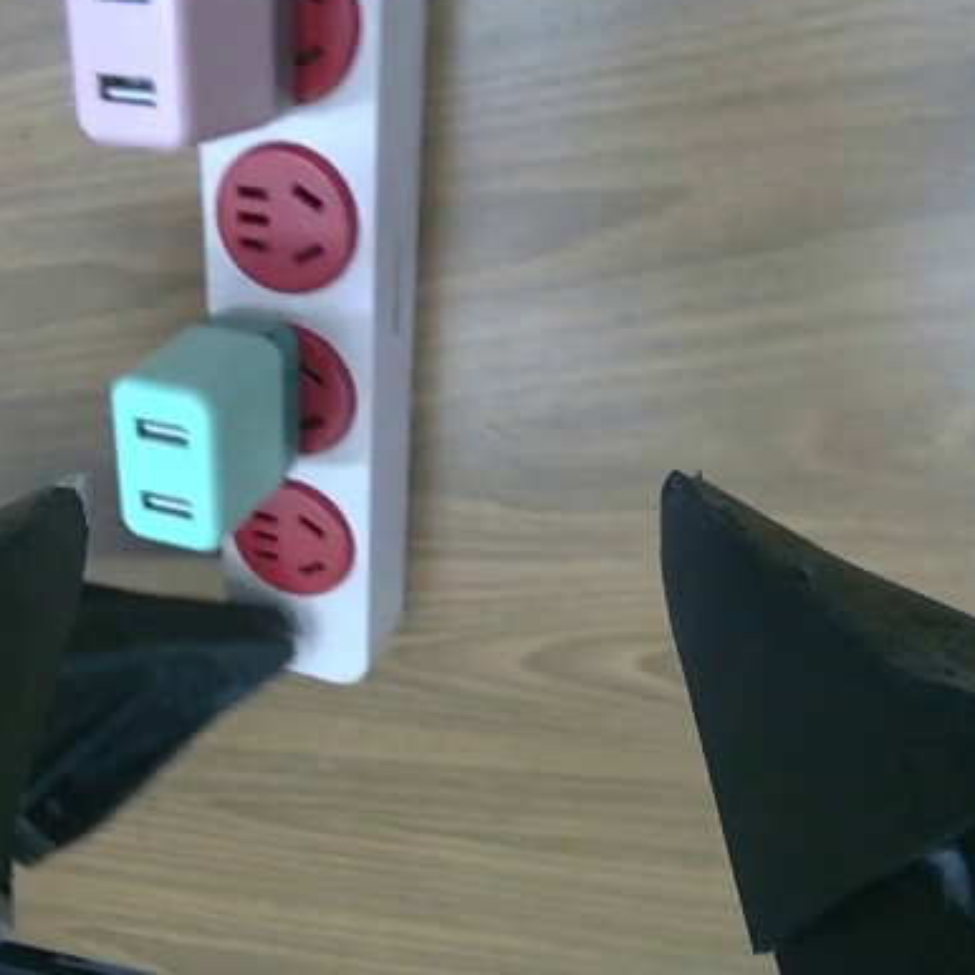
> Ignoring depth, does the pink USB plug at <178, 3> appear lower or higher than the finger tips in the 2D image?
higher
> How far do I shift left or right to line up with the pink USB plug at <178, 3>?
left by 34mm
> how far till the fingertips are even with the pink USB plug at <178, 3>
81mm
